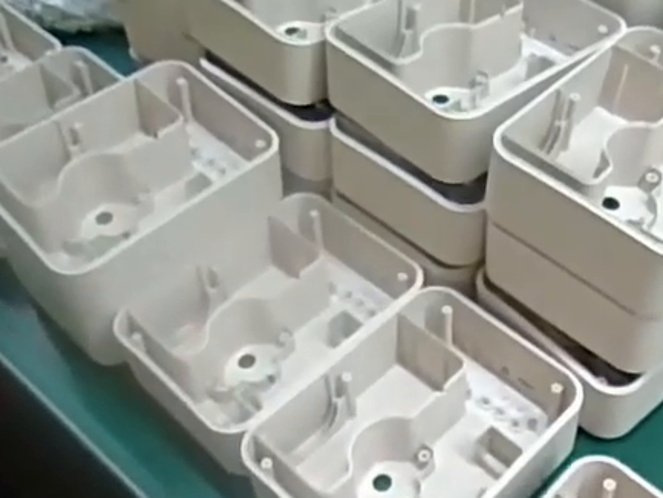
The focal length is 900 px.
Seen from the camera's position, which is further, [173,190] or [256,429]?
[173,190]

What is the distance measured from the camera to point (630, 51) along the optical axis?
0.410 meters

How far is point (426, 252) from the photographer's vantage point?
0.444 metres

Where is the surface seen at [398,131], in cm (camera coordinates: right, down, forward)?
(3.1, -5.4, 41.0)

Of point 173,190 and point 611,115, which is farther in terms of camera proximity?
point 173,190

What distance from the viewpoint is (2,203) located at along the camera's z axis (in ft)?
1.506

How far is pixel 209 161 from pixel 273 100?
58 millimetres

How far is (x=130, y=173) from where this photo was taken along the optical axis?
1.534 feet

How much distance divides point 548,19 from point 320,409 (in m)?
0.238

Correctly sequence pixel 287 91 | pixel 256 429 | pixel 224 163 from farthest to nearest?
pixel 224 163, pixel 287 91, pixel 256 429

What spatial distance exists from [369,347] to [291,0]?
0.191 m

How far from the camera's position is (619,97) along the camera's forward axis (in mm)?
416

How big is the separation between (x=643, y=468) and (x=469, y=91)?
19.9 cm

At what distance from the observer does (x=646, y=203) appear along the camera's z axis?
15.08 inches

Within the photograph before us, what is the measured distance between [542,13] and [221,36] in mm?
171

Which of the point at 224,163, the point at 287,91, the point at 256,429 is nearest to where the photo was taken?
the point at 256,429

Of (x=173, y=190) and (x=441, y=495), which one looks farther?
(x=173, y=190)

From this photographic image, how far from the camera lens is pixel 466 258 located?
0.434m

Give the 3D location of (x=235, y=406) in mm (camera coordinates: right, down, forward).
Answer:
(-45, 74, 438)

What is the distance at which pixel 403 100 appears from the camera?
1.310 feet

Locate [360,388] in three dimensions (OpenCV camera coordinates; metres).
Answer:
(0.014, 0.066, 0.435)

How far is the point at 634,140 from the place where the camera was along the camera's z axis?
369 mm

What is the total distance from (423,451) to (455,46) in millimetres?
192
